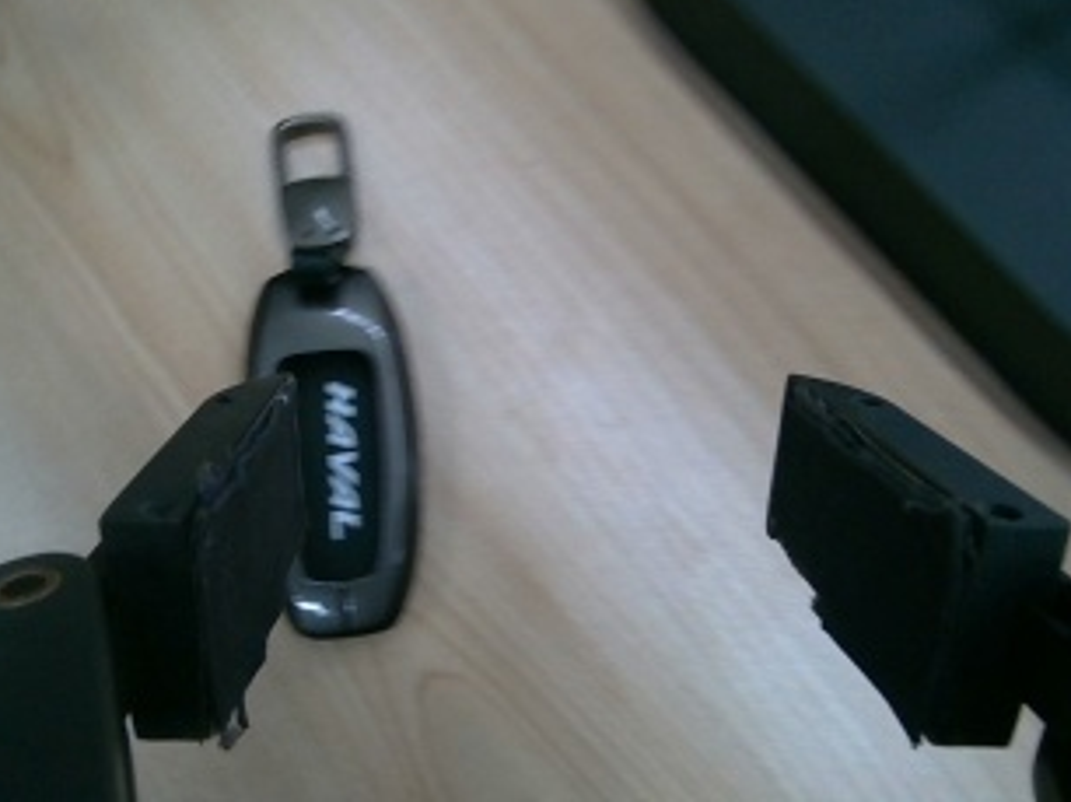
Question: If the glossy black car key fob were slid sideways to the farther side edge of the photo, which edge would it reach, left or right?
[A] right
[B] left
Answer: A

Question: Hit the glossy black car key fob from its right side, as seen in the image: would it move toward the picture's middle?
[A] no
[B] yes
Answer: A

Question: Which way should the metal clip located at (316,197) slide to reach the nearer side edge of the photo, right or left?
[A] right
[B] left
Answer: B

